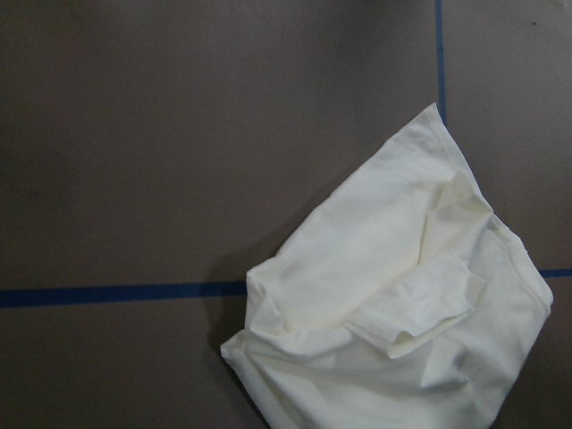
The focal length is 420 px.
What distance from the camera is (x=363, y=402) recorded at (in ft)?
1.055

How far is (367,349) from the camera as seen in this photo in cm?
32.1

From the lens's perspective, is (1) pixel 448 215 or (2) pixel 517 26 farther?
(2) pixel 517 26

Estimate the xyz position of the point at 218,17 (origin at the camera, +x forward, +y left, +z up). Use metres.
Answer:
(0.339, 0.055, 0.163)

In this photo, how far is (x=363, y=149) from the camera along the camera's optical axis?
38.9cm

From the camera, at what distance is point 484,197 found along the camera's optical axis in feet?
1.497

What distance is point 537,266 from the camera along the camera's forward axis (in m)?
0.479

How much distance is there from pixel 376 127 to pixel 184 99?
0.604 ft

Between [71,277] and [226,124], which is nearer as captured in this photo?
[71,277]

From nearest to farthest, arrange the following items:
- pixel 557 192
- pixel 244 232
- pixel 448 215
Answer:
pixel 244 232 → pixel 448 215 → pixel 557 192

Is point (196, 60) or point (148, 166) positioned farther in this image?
point (196, 60)

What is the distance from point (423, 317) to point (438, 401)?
75mm

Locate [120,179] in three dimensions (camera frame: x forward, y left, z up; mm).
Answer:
(289, 116, 26)

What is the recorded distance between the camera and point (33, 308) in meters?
0.255

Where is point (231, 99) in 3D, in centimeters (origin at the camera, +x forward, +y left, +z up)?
(33.5, 4.4, 9.5)

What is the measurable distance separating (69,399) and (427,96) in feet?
1.354

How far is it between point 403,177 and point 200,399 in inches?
10.27

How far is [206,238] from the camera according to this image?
1.019 ft

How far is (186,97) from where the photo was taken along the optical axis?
1.044ft

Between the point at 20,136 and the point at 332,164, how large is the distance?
0.775 ft

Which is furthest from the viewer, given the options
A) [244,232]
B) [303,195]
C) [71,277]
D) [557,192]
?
[557,192]

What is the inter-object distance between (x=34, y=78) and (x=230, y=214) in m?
0.159

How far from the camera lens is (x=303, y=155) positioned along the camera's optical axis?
0.359 metres
